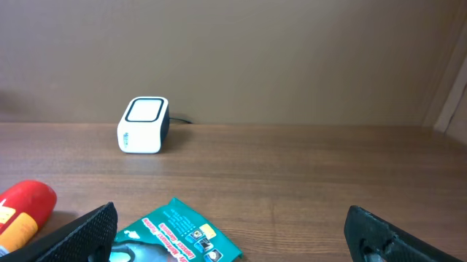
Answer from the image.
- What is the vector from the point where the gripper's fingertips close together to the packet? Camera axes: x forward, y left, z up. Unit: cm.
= (18.3, 6.6, -9.1)
